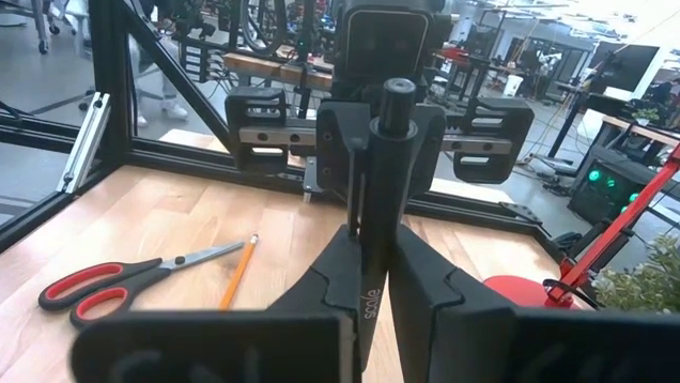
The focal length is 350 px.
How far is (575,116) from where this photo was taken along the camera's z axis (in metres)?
3.67

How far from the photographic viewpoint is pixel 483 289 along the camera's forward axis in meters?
0.07

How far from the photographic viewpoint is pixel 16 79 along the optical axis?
2.77 metres

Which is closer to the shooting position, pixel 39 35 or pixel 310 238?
pixel 310 238

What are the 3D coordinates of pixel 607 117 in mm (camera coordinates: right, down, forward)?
(2469, -685, 3192)

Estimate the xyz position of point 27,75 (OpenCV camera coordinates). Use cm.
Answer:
(-266.1, -98.6, 291.3)

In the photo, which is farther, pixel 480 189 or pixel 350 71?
pixel 480 189

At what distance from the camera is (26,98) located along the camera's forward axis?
98.39 inches

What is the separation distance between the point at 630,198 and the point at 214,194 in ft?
10.73

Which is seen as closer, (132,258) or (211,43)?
(132,258)

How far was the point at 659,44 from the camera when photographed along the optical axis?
10.104 ft

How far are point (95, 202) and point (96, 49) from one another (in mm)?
207

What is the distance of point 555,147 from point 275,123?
4.33 m

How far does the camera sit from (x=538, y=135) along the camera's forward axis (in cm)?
404.4

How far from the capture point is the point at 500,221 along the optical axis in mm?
616

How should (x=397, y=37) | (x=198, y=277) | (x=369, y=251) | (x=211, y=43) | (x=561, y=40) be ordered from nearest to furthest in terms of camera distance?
(x=369, y=251) < (x=397, y=37) < (x=198, y=277) < (x=211, y=43) < (x=561, y=40)

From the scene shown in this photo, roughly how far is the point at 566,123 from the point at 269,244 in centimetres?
418.3

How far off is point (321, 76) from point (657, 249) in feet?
5.15

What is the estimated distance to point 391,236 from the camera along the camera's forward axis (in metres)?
0.09

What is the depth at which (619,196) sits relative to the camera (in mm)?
2768

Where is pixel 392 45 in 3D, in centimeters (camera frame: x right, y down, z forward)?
(3.1, -8.6, 20.4)

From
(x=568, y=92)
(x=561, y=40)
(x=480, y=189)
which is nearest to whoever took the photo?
(x=480, y=189)

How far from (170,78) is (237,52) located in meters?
1.37
